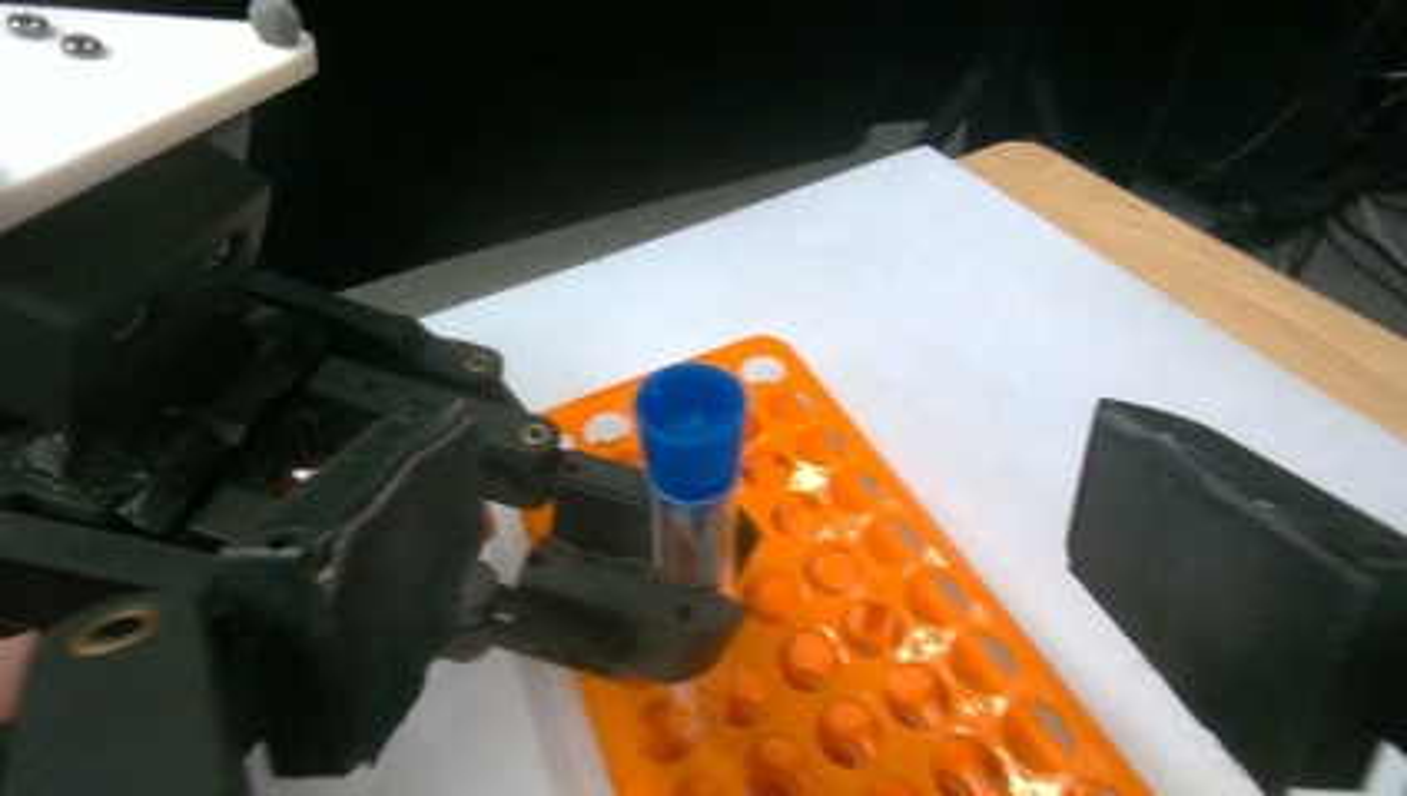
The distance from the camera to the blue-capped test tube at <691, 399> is 10.7 centimeters.
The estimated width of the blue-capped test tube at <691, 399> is 1.3 centimeters.
